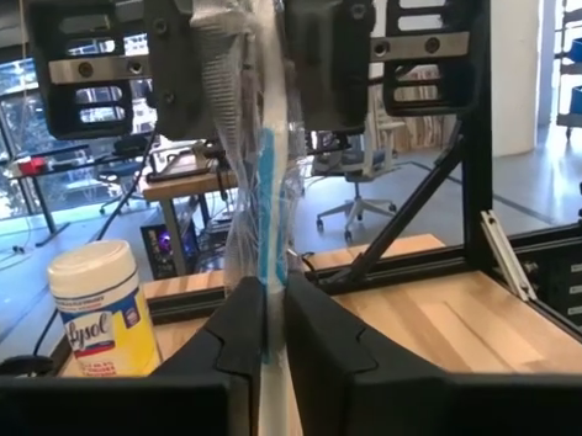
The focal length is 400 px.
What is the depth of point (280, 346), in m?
0.101
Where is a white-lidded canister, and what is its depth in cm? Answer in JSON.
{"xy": [94, 280], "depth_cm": 46.1}
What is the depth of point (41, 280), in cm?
346.5
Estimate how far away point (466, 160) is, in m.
0.636
